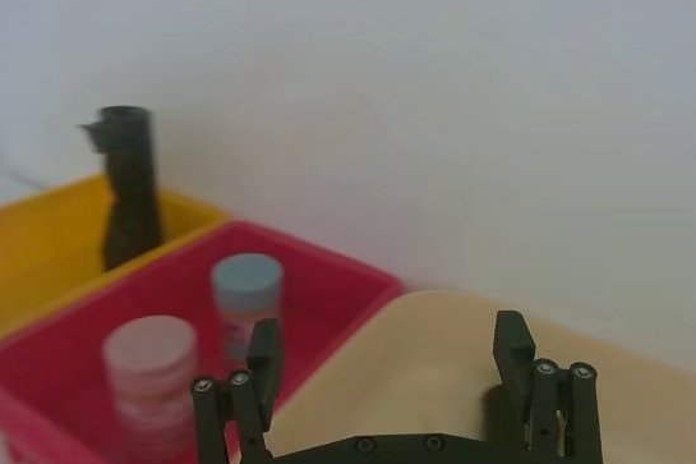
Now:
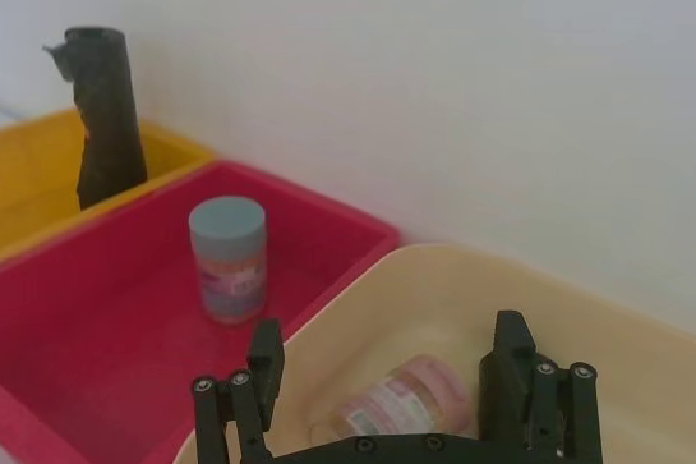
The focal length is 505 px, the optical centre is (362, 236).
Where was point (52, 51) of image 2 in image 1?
[89, 128]
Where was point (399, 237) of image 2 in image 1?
[403, 286]
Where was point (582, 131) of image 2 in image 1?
[560, 185]
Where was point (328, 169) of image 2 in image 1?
[336, 226]
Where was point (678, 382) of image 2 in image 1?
[664, 407]
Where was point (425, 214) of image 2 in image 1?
[426, 263]
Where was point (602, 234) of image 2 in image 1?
[584, 275]
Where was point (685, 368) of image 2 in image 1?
[668, 394]
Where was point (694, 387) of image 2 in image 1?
[678, 411]
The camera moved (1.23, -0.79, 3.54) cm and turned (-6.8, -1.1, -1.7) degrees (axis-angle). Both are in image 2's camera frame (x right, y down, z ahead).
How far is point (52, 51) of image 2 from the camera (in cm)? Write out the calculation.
Match in image 1: (89, 128)
Lens distortion: small
With the camera's turn undone = (89, 128) rotated by (6.8, 1.1, 1.7) degrees = (97, 57)
Shift in x = 97 - 52 = 45 px
Pixels from centre = 97 - 362 = -265 px
Depth = (focal length · move right - pixels from centre · move ahead) / shift = (505 · 1.23 - (-265) · 3.54) / 45 = (621.15 - (-938.1)) / 45 = 1559.25 / 45 = 34.6 cm
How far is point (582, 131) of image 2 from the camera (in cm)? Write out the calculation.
Match in image 1: (560, 185)
Lens distortion: small
With the camera's turn undone = (560, 185) rotated by (6.8, 1.1, 1.7) degrees = (577, 129)
Shift in x = 577 - 582 = -5 px, too small to triangulate
Depth by eye ≈ 25.4 cm
